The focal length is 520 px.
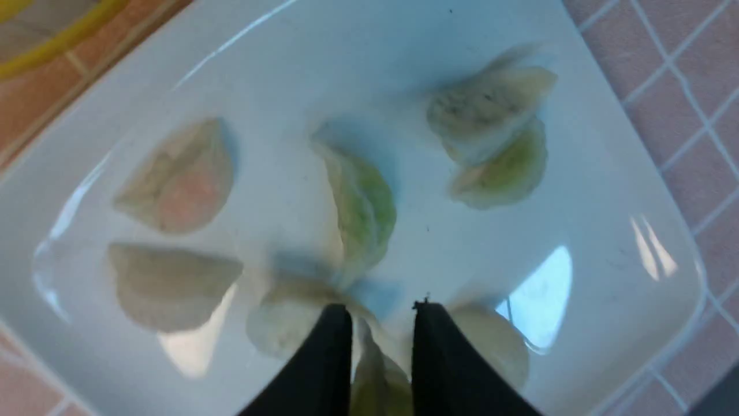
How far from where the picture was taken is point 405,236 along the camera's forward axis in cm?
21.5

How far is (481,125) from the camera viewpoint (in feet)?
0.68

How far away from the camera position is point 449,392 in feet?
0.26

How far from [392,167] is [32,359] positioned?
5.97 inches

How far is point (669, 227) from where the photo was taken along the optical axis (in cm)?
24.6

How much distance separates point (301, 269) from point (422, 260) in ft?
0.17

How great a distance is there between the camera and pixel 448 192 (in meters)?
0.21

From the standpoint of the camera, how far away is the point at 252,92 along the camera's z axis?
7.42 inches

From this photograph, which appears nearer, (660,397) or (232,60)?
(232,60)

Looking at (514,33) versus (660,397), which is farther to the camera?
(660,397)

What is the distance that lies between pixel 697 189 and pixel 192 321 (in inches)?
9.32

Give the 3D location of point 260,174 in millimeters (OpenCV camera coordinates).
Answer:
(-41, -15, 195)

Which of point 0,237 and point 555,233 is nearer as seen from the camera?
point 0,237

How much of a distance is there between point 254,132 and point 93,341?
0.312 ft

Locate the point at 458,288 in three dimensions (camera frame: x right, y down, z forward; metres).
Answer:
(0.038, 0.032, 0.228)

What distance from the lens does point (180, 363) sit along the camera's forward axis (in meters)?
0.20

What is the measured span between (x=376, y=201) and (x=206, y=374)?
9.5cm

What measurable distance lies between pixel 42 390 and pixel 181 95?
12.4cm

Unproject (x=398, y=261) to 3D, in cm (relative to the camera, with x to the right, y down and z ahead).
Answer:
(1.1, 2.0, 21.7)

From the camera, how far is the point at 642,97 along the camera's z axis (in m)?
0.24

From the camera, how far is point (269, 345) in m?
0.21
